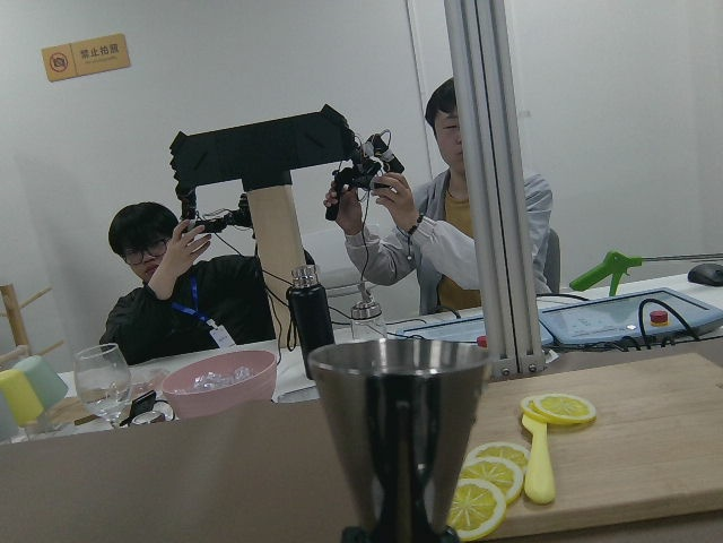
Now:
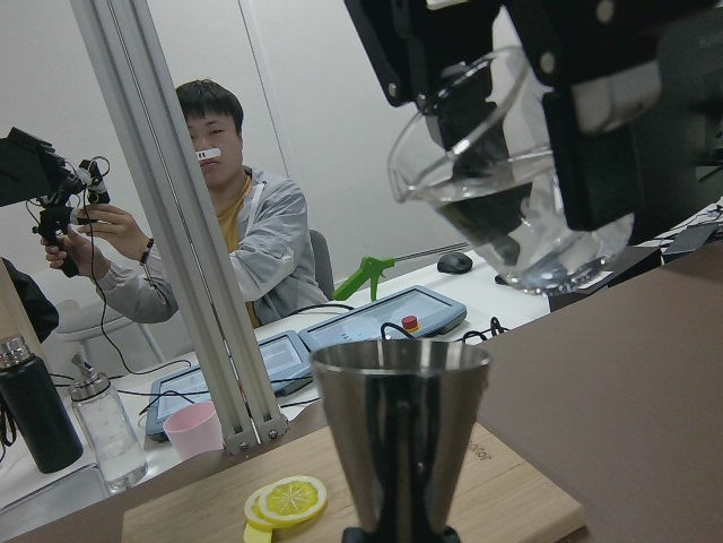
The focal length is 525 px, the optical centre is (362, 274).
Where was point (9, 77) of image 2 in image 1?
[298, 72]
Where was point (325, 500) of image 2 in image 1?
[595, 414]
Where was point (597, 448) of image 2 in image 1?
out of view
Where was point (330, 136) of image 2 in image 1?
[571, 140]
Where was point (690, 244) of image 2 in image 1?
out of view
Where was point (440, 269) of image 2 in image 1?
[690, 279]
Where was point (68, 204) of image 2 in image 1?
[351, 170]
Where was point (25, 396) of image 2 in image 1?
[310, 313]
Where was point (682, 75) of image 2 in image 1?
out of view
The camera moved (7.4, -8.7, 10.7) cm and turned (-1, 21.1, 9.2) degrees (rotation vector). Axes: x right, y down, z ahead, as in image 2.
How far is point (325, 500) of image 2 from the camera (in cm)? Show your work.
Same point in image 1: (595, 414)
Lens distortion: small
Without the rotation = (595, 414) rotated by (1, -21.1, -9.2) degrees = (405, 371)
Shift in y = 371 - 500 = -129 px
Pixels from centre = 371 - 274 = 97 px
Depth = (focal length · move down - pixels from centre · move ahead) / shift = (525 · (-8.7) - 97 · 10.7) / (-129) = (-4567.5 - 1037.9) / (-129) = -5605.4 / (-129) = 43.5 cm
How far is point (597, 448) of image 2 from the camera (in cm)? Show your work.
Same point in image 1: out of view, so can't triangulate
Estimated depth ≈ 44.4 cm
